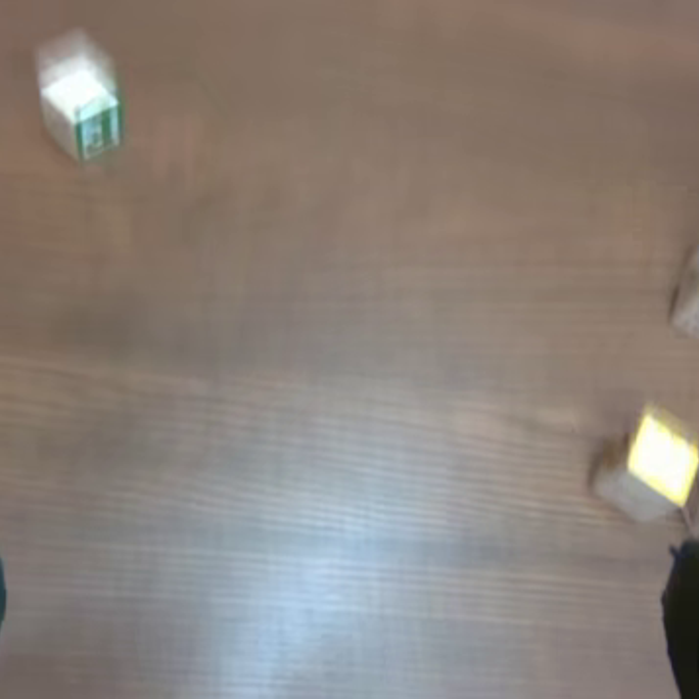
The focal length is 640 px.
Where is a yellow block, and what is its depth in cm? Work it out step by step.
Location: (662, 463)
Edges: (633, 443), (696, 467)
Size in pixels = sqrt((696 - 633)^2 + (467 - 443)^2) = 67 px
Physical size: about 3.1 cm
Distance from the camera = focal length * physical size / size in pixels = 640 * 3.1 / 67 = 29.6 cm
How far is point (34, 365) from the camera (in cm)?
28.5
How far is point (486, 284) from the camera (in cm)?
35.3
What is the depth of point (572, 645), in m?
0.27
